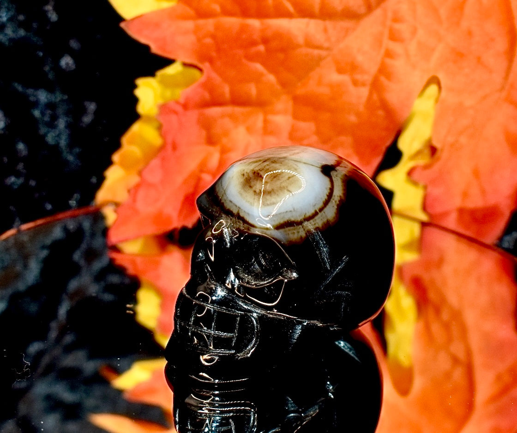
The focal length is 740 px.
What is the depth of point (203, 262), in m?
0.13
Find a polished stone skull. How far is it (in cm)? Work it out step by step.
Position in the image: (282, 258)
Opposite edges: (171, 360), (364, 174)
Apparent span = sqrt((364 - 171)**2 + (360 - 174)**2) = 268 px
Physical span ~ 4.6 cm
Depth = focal length * physical span / apparent span = 740 * 4.6 / 268 = 12.7 cm
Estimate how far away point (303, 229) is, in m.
0.12
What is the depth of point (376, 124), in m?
0.18
